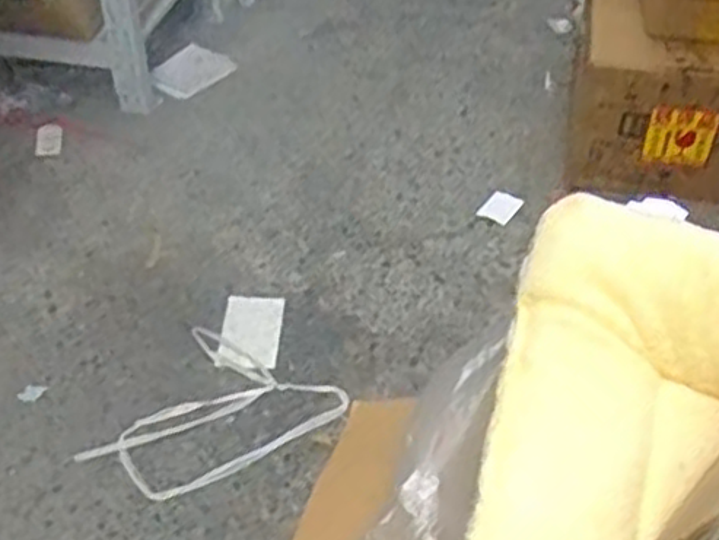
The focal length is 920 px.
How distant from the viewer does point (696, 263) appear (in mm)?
551

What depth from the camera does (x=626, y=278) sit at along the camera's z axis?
1.813 ft

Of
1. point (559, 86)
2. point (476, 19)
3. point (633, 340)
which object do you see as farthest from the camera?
point (476, 19)

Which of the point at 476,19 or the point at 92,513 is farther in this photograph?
the point at 476,19

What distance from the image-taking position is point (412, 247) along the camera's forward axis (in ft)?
4.360

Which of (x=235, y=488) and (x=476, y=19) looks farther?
(x=476, y=19)

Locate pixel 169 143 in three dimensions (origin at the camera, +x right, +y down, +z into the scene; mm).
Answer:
(-308, -204, 1507)

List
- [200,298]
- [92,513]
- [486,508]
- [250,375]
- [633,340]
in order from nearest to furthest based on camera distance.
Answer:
1. [486,508]
2. [633,340]
3. [92,513]
4. [250,375]
5. [200,298]

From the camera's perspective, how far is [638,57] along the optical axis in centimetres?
132.2

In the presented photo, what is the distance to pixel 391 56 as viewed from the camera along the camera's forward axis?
178.8 cm

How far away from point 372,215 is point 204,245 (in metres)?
0.253

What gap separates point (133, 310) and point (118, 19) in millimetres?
545

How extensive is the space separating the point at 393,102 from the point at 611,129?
1.422 ft

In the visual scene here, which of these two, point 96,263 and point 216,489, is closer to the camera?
point 216,489

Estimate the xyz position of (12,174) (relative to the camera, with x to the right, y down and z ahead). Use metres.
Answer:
(-0.551, -0.150, 1.467)

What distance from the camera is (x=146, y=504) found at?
0.995 meters

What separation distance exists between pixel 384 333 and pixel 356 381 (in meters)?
0.090

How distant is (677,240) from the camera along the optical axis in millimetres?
559

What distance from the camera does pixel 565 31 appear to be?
1.819 meters

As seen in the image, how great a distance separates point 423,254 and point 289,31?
2.379 feet

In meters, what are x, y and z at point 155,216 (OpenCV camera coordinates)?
(-0.306, -0.079, 1.381)

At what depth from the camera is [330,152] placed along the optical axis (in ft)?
4.965

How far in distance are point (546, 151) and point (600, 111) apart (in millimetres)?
165
